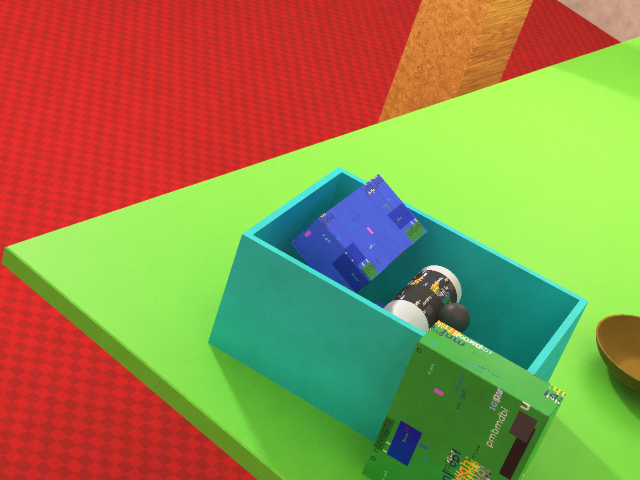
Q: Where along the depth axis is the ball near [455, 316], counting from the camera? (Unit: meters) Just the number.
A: 1.60
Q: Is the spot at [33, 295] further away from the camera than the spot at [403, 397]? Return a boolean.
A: true
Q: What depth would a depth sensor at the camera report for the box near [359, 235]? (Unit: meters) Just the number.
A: 1.61
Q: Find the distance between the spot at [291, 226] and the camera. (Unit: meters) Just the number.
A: 1.69
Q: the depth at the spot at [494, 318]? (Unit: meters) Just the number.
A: 1.74
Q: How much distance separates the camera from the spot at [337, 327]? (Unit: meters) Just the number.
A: 1.55
